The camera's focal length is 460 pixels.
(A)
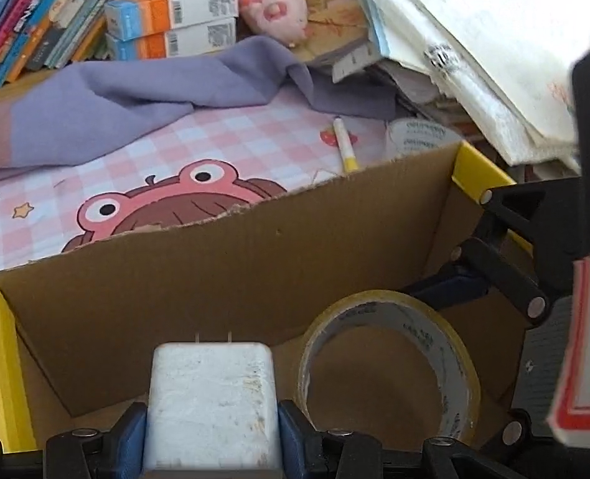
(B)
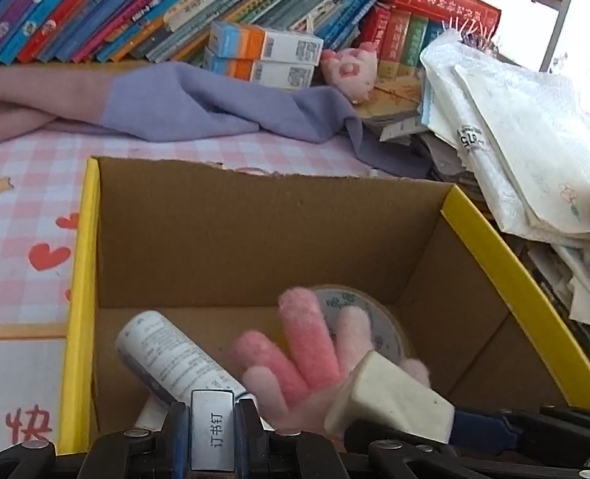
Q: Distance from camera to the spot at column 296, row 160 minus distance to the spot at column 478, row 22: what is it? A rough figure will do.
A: -16 centimeters
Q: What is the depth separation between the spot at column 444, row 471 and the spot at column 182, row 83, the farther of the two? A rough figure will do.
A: 45 centimeters
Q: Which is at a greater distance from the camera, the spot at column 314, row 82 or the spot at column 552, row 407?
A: the spot at column 314, row 82
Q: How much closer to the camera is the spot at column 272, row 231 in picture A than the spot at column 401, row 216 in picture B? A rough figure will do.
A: 11 centimeters
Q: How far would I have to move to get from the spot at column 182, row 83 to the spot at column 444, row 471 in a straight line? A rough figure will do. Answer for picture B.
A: 53 centimeters
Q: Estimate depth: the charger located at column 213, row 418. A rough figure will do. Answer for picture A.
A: 13 centimeters
